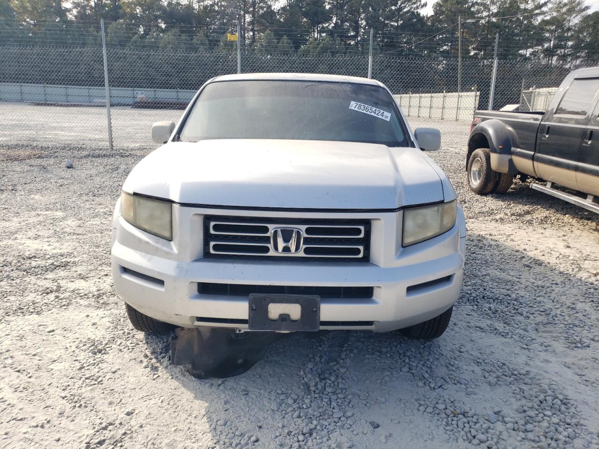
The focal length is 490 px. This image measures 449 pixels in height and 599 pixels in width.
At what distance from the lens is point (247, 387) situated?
2662 millimetres

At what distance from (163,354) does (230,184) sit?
1230 mm

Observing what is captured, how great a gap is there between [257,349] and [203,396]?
0.40 meters

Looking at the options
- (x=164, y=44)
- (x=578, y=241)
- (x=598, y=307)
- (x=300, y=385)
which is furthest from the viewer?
(x=164, y=44)

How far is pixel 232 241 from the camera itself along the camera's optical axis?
2.37 m

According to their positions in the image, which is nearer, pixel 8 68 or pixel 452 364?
pixel 452 364

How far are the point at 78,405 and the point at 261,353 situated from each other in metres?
0.98

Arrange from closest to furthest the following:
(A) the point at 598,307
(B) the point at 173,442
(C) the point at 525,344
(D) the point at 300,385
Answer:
(B) the point at 173,442 → (D) the point at 300,385 → (C) the point at 525,344 → (A) the point at 598,307

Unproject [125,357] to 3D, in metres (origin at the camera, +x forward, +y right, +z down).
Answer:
(2.93, -1.03, 0.78)

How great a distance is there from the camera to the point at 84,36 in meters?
34.4

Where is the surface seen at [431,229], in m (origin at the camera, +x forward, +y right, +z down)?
(2.55, 0.68, 0.03)

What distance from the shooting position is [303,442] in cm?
225

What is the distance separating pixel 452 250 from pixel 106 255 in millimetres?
3312

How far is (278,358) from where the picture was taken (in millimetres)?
2977

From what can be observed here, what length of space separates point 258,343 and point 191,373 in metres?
0.40

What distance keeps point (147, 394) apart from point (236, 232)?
1.00m

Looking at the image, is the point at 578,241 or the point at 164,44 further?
the point at 164,44

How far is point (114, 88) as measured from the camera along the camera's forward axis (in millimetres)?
36031

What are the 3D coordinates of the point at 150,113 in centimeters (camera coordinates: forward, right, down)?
(2991, -901, -669)

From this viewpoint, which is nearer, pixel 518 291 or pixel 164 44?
pixel 518 291

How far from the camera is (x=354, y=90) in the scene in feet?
13.1

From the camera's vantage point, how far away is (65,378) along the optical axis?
269 cm

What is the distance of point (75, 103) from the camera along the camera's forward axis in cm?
3622
